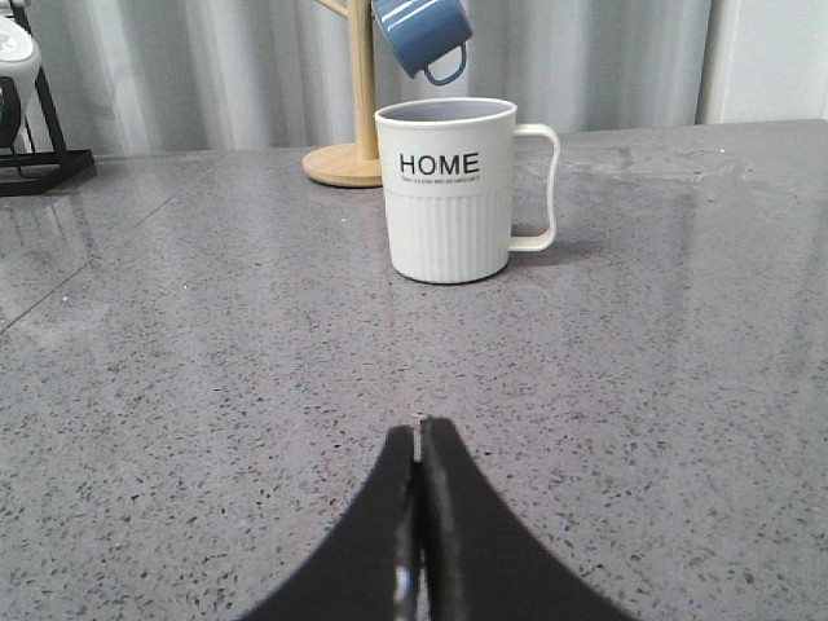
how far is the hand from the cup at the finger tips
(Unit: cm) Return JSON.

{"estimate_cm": 26.1}

